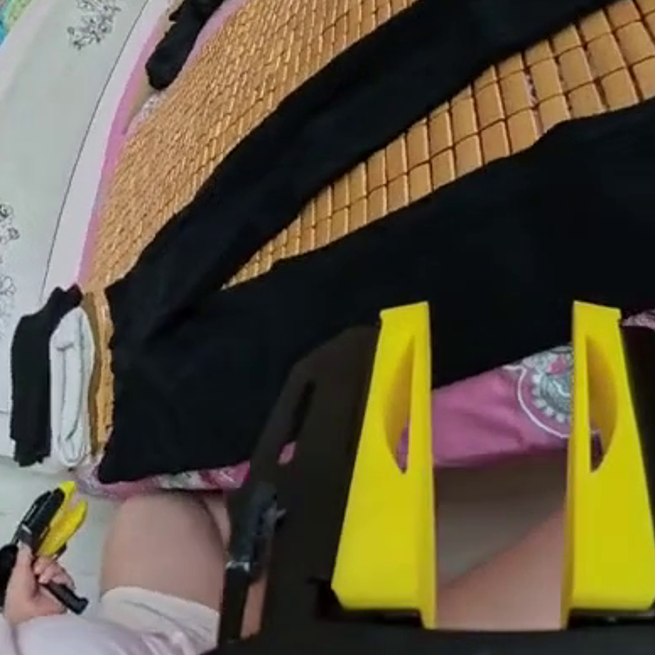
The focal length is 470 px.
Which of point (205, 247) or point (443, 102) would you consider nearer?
point (443, 102)

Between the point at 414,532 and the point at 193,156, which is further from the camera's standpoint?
the point at 193,156

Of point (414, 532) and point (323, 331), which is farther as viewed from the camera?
point (323, 331)

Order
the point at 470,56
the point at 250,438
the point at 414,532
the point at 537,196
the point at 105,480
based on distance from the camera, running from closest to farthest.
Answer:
the point at 414,532
the point at 537,196
the point at 470,56
the point at 250,438
the point at 105,480

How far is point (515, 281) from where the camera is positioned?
9.22 inches

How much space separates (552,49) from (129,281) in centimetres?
66.7

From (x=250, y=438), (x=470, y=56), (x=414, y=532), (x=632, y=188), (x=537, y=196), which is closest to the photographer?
(x=414, y=532)

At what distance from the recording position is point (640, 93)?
0.639 feet

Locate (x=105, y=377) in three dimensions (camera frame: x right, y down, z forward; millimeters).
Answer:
(-389, 84, 807)

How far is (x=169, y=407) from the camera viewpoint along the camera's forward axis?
0.526 meters

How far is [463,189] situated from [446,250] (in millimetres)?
39

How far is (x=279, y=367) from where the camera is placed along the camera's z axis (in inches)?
15.17

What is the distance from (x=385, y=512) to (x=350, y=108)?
380mm

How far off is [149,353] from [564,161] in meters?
0.492

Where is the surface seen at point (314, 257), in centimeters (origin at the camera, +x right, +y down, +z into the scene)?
(-1.1, -5.4, 37.1)

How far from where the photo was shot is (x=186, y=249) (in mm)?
562

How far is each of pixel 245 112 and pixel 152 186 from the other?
324 millimetres

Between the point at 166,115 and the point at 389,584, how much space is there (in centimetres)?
105.4

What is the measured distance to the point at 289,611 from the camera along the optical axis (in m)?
0.062

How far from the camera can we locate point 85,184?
49.97 inches

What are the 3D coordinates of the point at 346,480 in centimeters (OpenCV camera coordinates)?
(0.2, 2.5, 7.8)

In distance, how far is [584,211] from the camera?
20.4cm

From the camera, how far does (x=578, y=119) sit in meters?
0.214
